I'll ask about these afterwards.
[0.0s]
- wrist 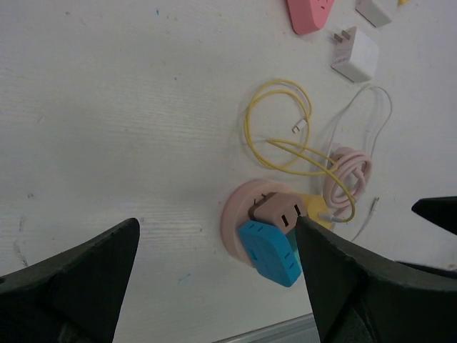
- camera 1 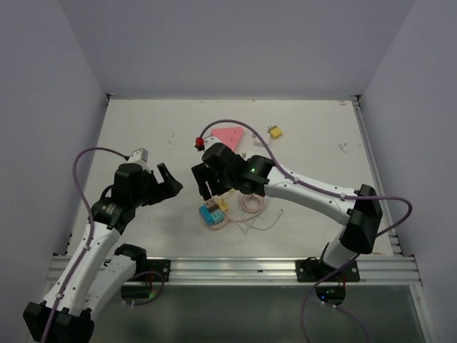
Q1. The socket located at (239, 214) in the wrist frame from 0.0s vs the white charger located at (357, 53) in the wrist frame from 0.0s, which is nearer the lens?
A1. the socket

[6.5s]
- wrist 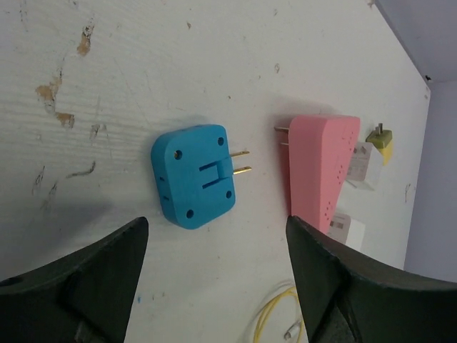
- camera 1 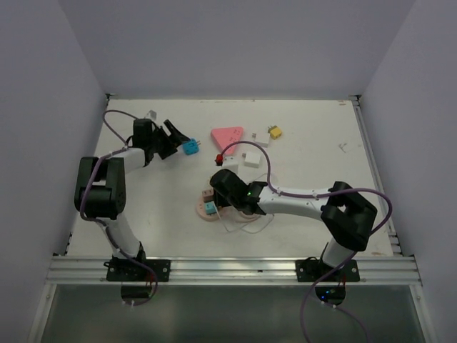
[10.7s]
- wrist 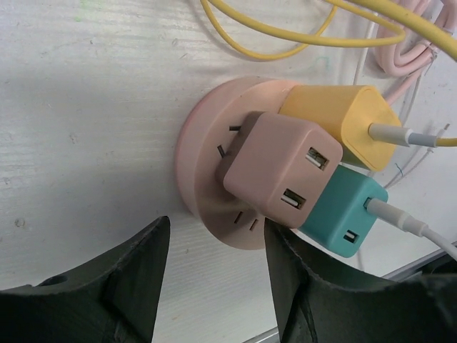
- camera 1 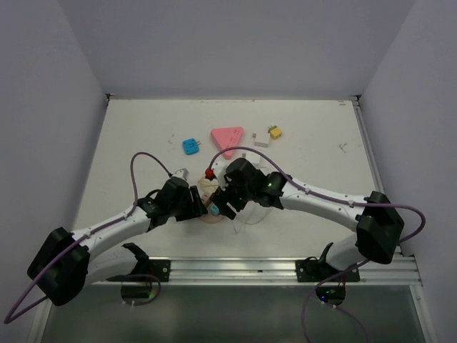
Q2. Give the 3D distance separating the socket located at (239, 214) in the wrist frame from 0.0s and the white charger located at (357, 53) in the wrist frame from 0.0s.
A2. 10.6 inches

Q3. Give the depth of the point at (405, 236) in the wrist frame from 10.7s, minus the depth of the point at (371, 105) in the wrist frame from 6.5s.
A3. -3.8 inches

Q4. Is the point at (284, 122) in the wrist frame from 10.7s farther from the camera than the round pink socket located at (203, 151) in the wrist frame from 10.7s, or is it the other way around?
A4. the round pink socket located at (203, 151) in the wrist frame from 10.7s

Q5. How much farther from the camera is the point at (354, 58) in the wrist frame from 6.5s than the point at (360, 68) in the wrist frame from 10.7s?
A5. 6.2 inches

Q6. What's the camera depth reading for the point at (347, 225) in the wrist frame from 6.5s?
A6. 13.3 inches

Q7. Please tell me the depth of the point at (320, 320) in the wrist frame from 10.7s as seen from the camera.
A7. 2.4 inches

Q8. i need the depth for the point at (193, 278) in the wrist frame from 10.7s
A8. 7.5 inches

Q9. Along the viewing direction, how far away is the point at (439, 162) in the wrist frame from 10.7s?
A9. 12.1 inches

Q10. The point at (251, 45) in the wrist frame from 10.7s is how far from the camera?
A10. 6.2 inches

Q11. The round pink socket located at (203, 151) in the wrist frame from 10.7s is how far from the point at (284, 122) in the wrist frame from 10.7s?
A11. 1.6 inches

